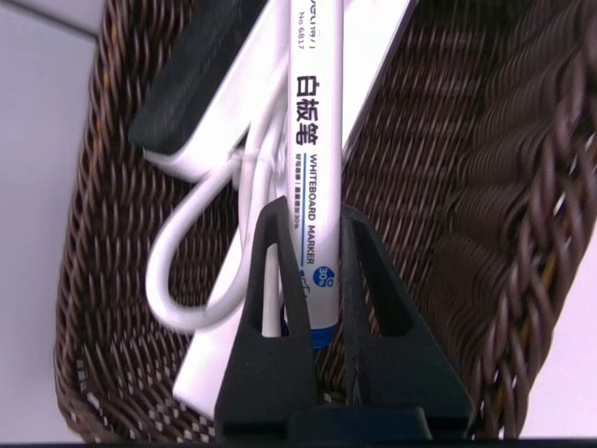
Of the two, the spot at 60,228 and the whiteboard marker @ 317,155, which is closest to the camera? the whiteboard marker @ 317,155
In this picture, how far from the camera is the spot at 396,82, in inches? 8.6 in
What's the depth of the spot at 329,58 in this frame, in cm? 11.8 cm
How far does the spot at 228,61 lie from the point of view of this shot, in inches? 6.3 in
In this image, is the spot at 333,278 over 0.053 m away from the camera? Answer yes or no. yes
